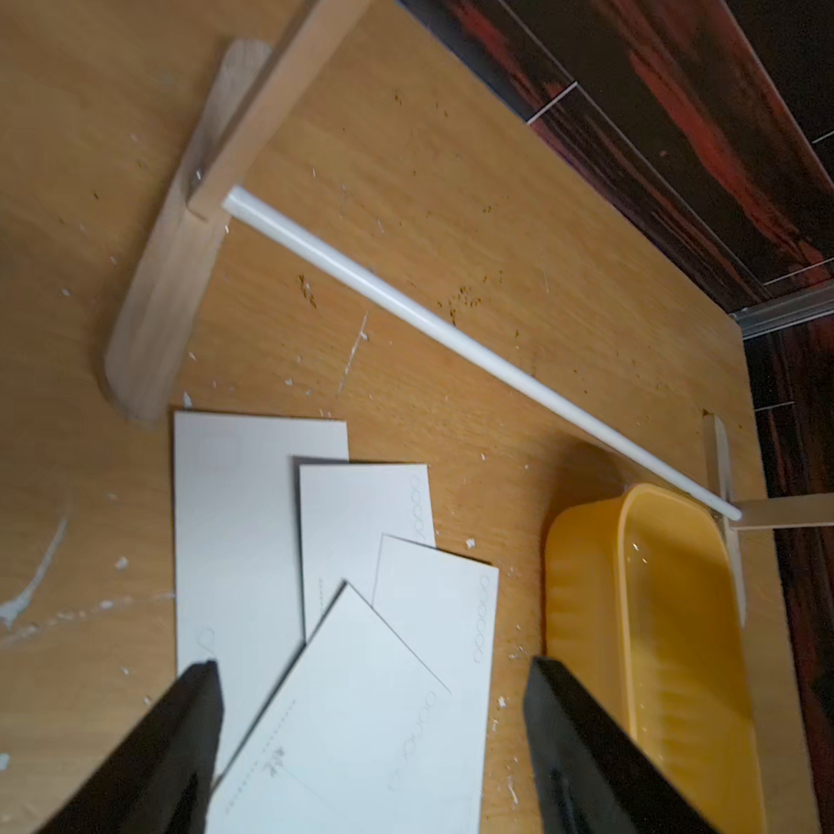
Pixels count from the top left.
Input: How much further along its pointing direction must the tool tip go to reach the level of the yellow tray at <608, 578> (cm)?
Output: 14.8 centimeters
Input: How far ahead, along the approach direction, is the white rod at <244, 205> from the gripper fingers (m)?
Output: 0.205 meters
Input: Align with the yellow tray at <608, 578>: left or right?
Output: right
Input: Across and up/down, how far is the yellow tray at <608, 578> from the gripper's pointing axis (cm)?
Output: right: 14.4 centimeters; down: 11.8 centimeters
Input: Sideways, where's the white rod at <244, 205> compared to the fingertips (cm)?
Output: left: 6.3 centimeters
